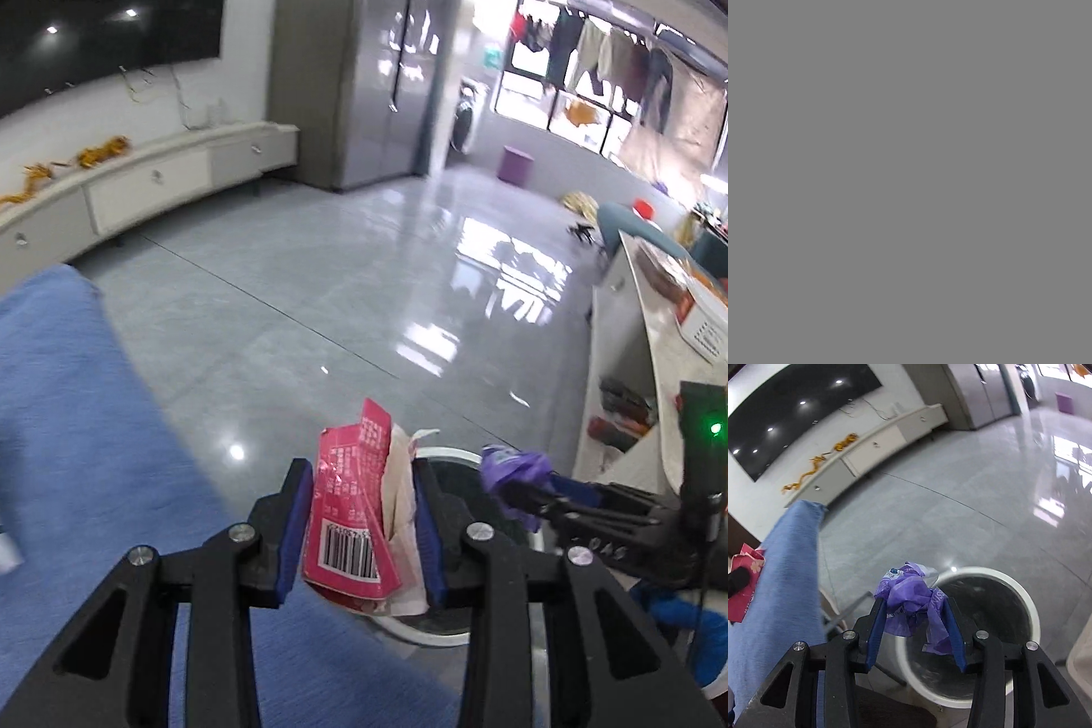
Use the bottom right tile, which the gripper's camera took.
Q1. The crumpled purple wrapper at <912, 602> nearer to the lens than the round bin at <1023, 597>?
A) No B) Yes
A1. B

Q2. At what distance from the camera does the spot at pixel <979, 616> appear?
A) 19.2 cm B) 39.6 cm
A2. B

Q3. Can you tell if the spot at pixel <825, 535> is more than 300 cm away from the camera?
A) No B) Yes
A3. A

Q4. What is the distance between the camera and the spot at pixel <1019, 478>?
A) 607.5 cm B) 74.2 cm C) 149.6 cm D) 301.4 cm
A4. B

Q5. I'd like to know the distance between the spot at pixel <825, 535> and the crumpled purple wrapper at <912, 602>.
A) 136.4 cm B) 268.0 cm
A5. A

